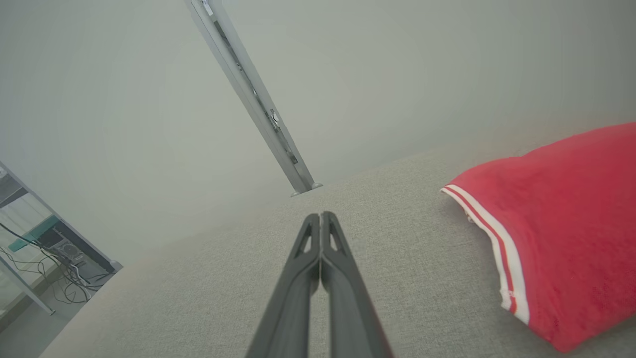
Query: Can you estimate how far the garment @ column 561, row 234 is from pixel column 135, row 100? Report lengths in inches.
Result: 36.7 inches.
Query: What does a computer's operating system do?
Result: It manages the computer's hardware and lets other programs run on it.
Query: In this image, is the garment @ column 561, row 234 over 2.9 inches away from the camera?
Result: Yes.
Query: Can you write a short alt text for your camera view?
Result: A robot gripper above a light grey surface, with a piece of red fabric lying to the right.
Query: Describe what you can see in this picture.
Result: My closed grey gripper fingers point over a pale, speckled surface with a red cloth item trimmed in white on the right, a metal post standing at the back, and some tangled cables off to the left.
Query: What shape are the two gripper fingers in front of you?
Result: They are long and narrow, tapering toward their tips.
